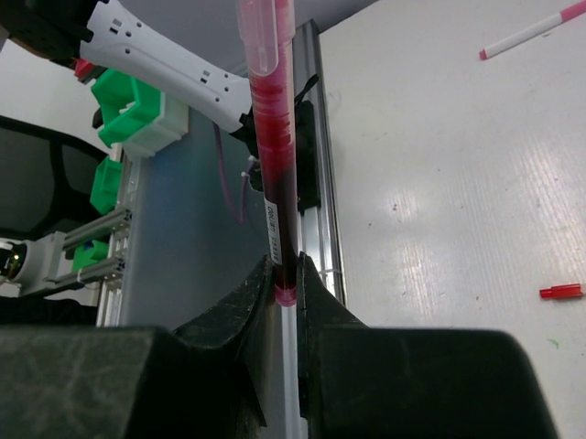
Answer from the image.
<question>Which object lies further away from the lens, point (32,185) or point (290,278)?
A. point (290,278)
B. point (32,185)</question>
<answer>B</answer>
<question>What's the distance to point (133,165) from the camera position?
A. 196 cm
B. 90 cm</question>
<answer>B</answer>
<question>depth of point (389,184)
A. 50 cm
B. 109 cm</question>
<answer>A</answer>
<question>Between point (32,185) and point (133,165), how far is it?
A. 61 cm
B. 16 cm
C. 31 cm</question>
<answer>A</answer>
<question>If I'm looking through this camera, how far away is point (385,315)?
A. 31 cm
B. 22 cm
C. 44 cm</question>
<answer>C</answer>
